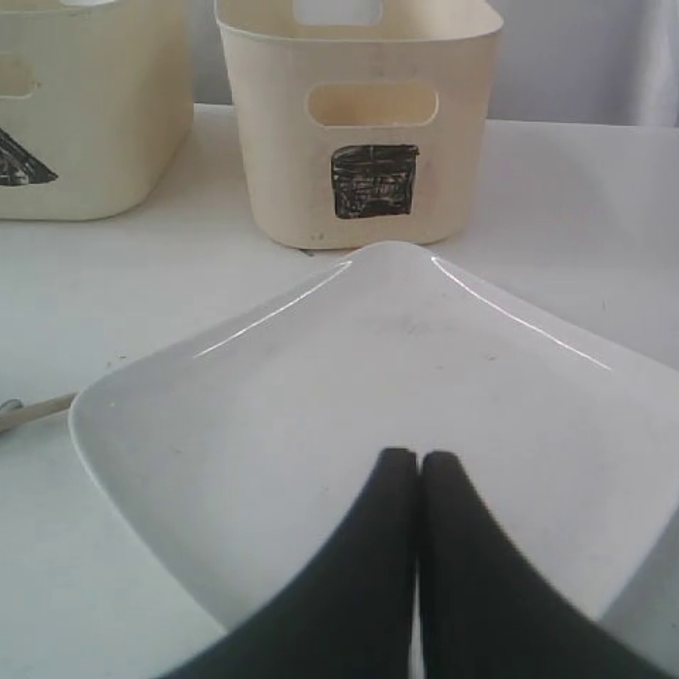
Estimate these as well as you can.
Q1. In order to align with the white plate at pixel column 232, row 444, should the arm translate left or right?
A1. left

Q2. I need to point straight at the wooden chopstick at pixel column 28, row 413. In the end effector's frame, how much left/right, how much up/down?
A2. left: 19 centimetres, then down: 10 centimetres

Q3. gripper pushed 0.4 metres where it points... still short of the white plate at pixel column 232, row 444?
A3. no

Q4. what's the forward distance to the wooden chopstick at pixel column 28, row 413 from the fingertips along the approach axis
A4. about 22 centimetres

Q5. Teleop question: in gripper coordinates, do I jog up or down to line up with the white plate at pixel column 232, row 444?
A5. down

